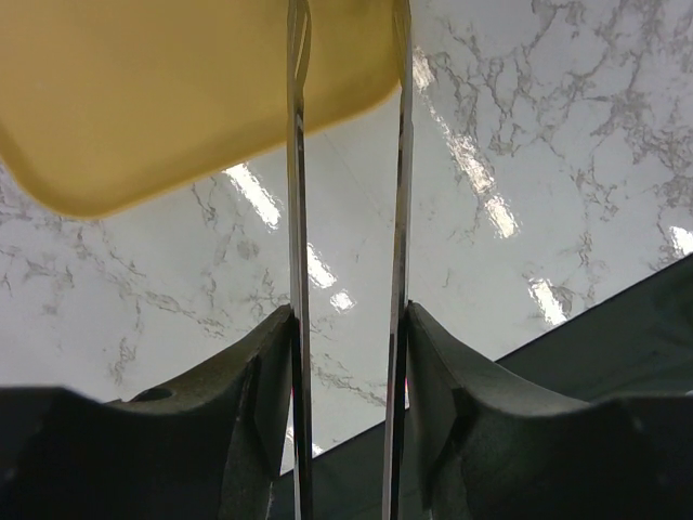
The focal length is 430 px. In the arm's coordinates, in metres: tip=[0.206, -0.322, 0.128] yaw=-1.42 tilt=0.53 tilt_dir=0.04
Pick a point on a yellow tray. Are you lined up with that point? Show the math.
Yellow tray: at (133, 98)
Going straight down, the gripper lands at: (338, 225)
Error right in the image ~ -0.106 m
Error up in the image ~ 0.075 m
Image right, in the arm's axes = (cos(yaw), sin(yaw)) = (cos(-1.42), sin(-1.42)) = (0.150, -0.989)
Image up, in the arm's axes = (-sin(yaw), cos(yaw)) = (0.989, 0.150)
Move = error right * image right + error up * image up = -0.106 * (0.150, -0.989) + 0.075 * (0.989, 0.150) = (0.058, 0.116) m
Target = tip + move = (0.206, -0.322) + (0.058, 0.116) = (0.264, -0.206) m
Distance to move = sqrt(0.058**2 + 0.116**2) = 0.130 m
Lined up (within 0.02 m)? 0.130 >= 0.02, so no
